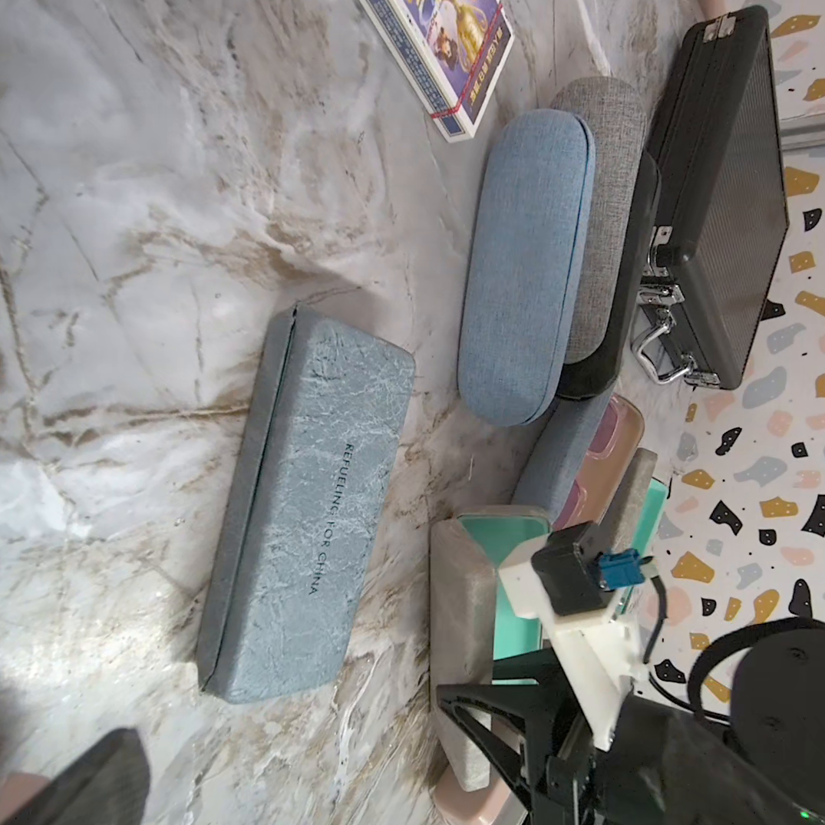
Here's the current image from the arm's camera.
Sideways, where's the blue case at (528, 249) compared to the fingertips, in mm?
69 mm to the right

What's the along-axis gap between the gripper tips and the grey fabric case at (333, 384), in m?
around 0.144 m

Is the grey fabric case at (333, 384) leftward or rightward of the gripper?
left

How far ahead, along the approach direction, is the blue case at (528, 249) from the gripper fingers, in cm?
around 23.9 cm

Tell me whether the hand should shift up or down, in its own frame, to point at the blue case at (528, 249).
up

